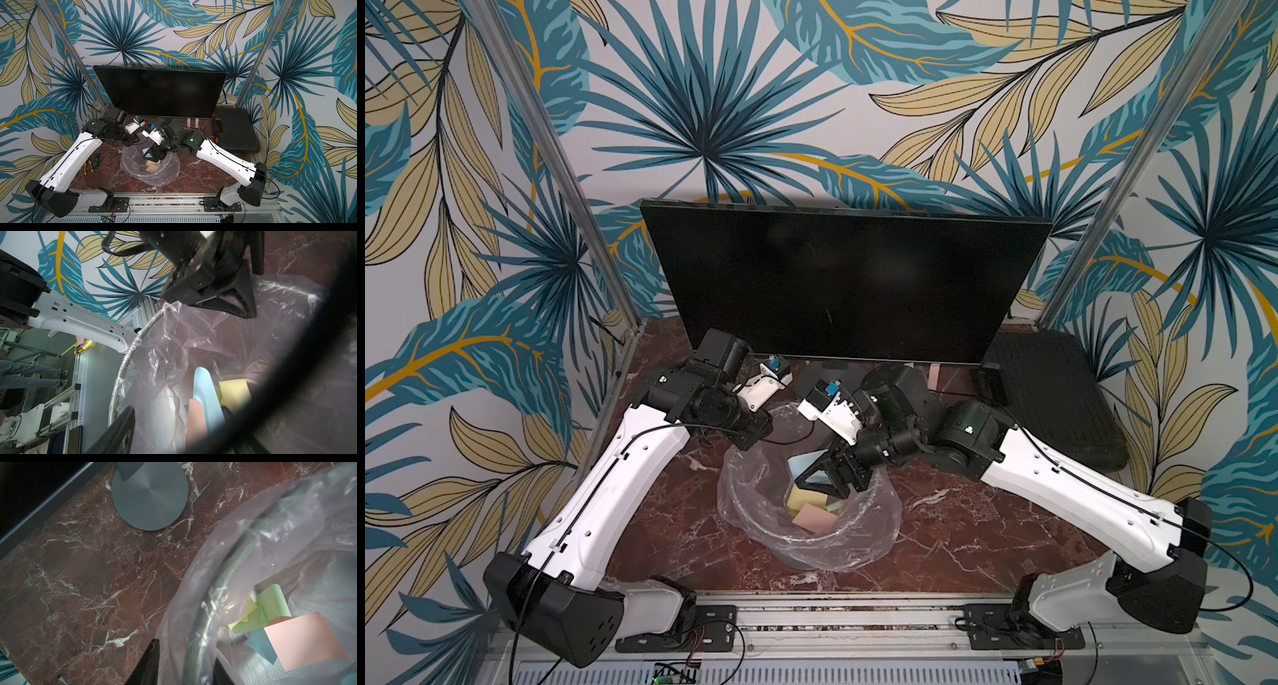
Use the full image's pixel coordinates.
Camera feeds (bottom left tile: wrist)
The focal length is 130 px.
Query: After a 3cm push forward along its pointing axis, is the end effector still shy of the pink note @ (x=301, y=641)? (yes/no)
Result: yes
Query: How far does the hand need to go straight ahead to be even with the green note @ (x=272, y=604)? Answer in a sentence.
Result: The axial distance from the jaws to the green note @ (x=272, y=604) is 10.0cm.
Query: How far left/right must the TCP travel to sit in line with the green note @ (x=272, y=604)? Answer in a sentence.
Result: Lining my fingers up with the green note @ (x=272, y=604) takes a sideways move of 15.7cm to the right.
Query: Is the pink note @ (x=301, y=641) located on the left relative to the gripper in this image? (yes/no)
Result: no
